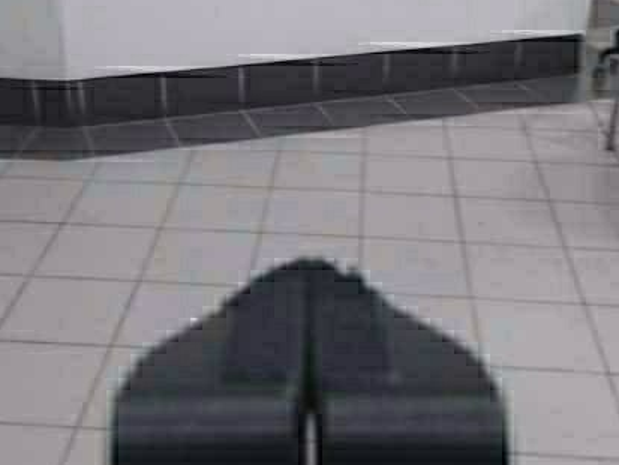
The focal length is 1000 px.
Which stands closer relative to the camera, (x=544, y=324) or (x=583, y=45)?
(x=544, y=324)

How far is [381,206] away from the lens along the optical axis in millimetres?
2807

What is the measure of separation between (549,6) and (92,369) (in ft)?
7.442

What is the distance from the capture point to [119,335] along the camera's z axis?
88.58 inches

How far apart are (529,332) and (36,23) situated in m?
1.802

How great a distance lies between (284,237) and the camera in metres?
2.639

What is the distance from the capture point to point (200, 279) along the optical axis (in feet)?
8.068

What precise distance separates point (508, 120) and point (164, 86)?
1164 millimetres

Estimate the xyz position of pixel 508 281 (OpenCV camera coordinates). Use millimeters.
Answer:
(495, 121, 2459)

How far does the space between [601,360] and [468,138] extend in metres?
1.221

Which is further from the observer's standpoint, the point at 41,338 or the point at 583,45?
the point at 583,45

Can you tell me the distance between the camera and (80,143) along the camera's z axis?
315.5cm

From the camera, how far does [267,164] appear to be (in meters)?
3.037

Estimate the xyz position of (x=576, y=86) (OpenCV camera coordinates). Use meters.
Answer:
(0.991, -0.544, 3.687)

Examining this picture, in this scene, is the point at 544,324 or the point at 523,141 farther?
the point at 523,141

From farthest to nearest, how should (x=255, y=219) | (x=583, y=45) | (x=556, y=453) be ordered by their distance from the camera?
1. (x=583, y=45)
2. (x=255, y=219)
3. (x=556, y=453)

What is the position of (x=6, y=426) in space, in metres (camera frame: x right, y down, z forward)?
(-0.601, 0.386, 1.976)

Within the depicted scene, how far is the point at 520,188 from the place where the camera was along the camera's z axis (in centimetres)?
291.5

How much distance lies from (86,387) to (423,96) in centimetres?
188.9

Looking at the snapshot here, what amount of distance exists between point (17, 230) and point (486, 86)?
5.952 feet

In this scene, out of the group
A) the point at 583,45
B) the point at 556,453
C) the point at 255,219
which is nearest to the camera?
the point at 556,453

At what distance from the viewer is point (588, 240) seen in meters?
2.649

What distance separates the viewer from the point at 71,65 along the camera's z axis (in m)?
3.158
